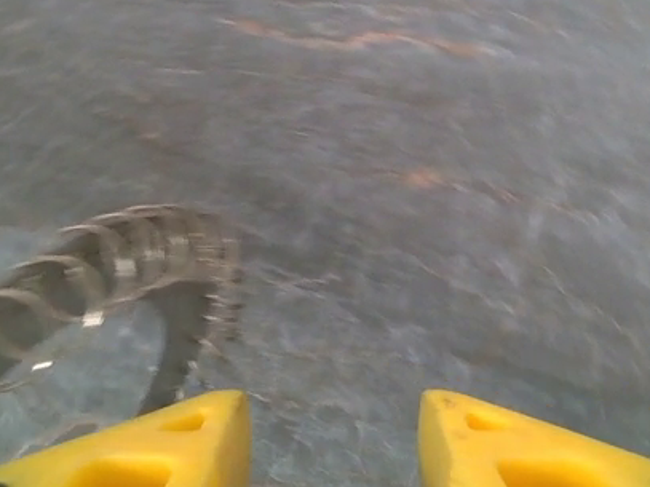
**Question:** Is distance camera to the point at (x=424, y=214) smaller than 60 centimetres? Write 1 for yes and 0 for no.
**Answer:** 1

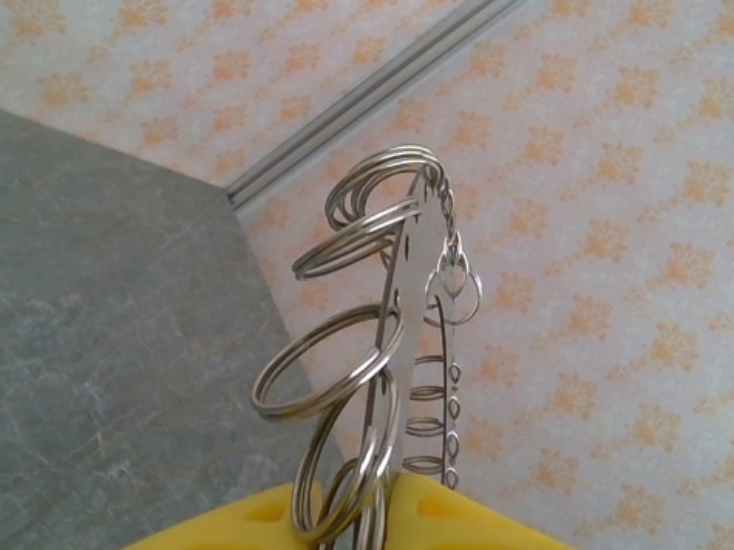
**Question:** Is distance camera to the point at (x=85, y=48) smaller than 39 centimetres? Write 1 for yes and 0 for no.
**Answer:** 0

